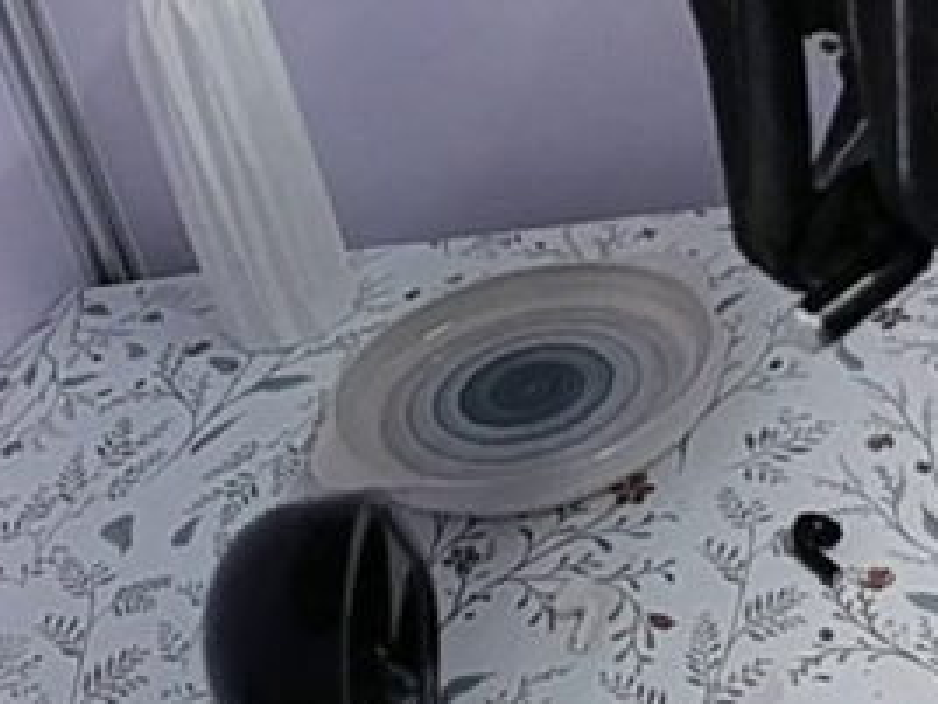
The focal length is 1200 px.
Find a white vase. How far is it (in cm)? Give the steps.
Position in the image: (253, 197)
Edge pixels: (164, 156), (300, 111)
Apparent size = sqrt((300 - 164)^2 + (156 - 111)^2) = 143 px
Real size ≈ 7.8 cm
Distance from the camera = focal length * real size / apparent size = 1200 * 7.8 / 143 = 65.5 cm
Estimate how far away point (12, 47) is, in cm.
76.9
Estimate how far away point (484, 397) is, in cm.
56.1
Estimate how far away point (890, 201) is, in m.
0.13
